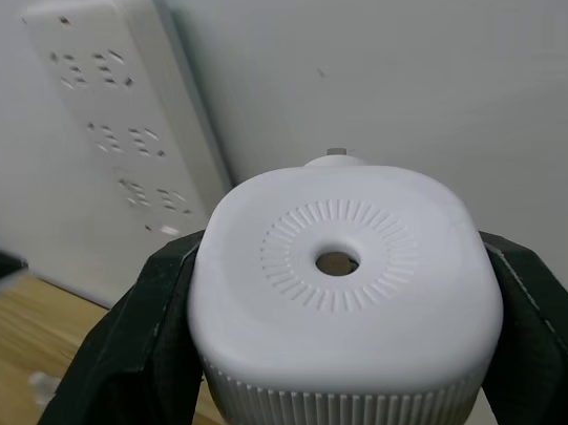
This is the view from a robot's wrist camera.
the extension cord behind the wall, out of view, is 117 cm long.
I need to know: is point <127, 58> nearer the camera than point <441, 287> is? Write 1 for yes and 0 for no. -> 0
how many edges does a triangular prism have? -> nine edges
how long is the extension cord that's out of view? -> it's 117 cm long.
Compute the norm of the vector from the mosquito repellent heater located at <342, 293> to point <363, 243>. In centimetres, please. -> About 1.3 centimetres apart.
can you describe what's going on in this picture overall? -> a rounded white plastic device with a hole in its top and ribbed sides fills the front of the view, with dark gripper fingers on either side of it. behind it there's a white power strip with several sockets and a plain pale surface. a bit of wood-coloured surface shows at the lower left.
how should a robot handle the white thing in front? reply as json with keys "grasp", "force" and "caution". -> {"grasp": "hold it by opposite sides of the body", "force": "gentle but firm", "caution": "keep it upright and don't poke anything into the hole on top"}
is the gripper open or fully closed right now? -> it's open, with its fingers apart on either side of the white device.
